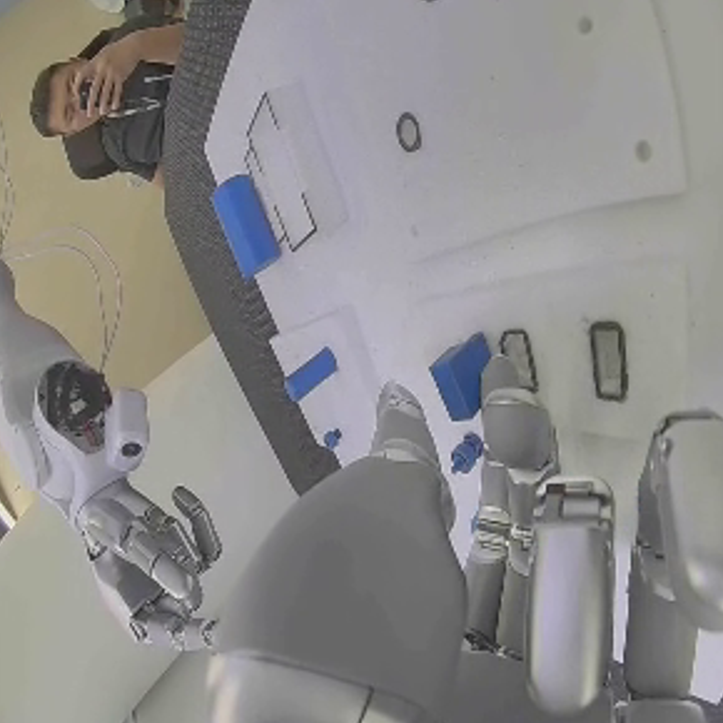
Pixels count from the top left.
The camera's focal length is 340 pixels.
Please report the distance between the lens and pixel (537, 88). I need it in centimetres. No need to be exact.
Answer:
8 cm
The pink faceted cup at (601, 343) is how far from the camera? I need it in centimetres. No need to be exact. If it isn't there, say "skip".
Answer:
skip
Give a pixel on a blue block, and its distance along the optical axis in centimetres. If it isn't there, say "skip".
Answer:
(462, 375), 12 cm
